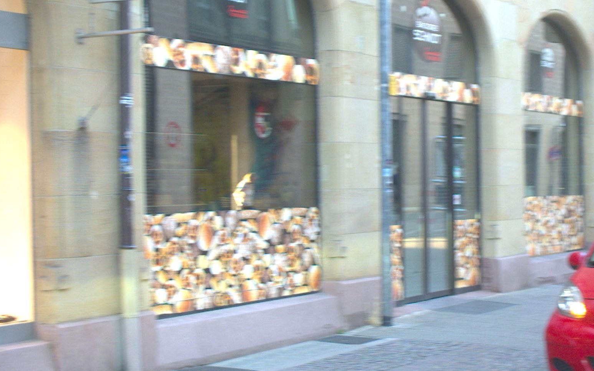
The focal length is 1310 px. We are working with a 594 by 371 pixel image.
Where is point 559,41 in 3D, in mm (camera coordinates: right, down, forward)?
(4109, -2248, 20619)

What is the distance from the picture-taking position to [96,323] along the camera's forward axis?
919 cm

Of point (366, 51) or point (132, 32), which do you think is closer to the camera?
point (132, 32)

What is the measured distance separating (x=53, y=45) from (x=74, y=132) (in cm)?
60

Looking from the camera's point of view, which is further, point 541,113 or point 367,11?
point 541,113

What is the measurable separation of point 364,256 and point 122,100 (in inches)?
156

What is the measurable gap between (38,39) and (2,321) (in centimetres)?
200

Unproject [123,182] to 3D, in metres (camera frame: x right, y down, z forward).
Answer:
(-1.25, -0.02, 9.42)

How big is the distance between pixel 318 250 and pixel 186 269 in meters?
2.14

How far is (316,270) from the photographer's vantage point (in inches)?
483

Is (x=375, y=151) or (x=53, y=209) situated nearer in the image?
(x=53, y=209)

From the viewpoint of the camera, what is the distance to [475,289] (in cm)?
1562

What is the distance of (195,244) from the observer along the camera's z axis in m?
10.7

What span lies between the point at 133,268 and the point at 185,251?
1.06 m

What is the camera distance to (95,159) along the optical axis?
9.18 metres

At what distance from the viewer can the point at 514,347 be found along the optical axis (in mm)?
11746

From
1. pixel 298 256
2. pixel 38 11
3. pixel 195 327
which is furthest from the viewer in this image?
pixel 298 256

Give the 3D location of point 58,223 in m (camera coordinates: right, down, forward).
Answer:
(-1.64, 0.25, 8.98)

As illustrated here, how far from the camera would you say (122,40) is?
904 cm

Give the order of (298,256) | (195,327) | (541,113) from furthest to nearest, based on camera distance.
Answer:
(541,113) → (298,256) → (195,327)

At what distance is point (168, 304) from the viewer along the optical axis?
33.7ft

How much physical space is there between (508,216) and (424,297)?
2.12 meters

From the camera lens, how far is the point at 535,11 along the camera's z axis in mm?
16880
